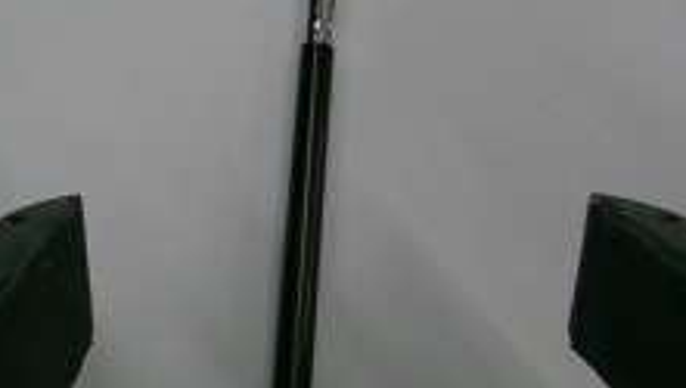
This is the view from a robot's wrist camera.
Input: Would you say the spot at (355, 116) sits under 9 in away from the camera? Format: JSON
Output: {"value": true}
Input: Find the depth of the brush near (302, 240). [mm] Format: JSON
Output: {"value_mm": 133}
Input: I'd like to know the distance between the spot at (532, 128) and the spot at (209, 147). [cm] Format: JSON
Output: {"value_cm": 7.0}
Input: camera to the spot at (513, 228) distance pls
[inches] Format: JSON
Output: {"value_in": 5.6}
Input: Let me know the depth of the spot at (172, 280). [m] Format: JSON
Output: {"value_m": 0.128}
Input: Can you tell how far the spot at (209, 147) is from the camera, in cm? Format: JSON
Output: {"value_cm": 13.8}
